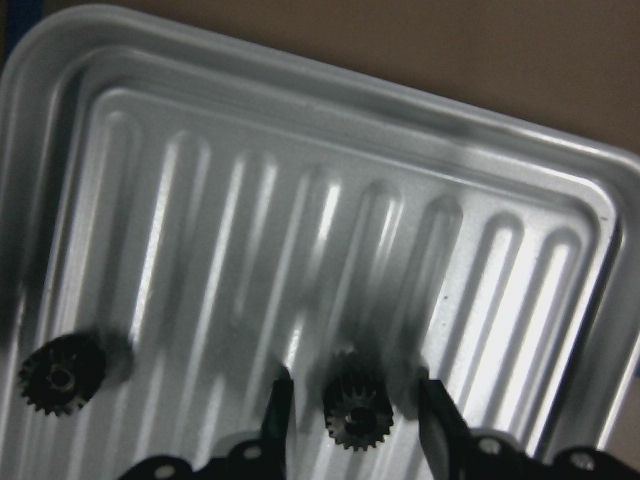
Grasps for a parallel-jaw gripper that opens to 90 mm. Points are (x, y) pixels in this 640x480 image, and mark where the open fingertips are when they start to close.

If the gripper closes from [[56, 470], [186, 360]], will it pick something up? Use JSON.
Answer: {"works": false, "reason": "misses"}

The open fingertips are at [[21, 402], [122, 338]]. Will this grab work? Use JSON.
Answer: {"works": true}

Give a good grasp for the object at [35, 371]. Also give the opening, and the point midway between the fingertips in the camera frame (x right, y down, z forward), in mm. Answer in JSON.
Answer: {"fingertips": [[18, 317], [122, 417]], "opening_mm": 44, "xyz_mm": [-77, 40, 143]}

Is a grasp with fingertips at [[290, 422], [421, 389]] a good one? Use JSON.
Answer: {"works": true}

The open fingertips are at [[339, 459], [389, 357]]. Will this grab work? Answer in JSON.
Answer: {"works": true}

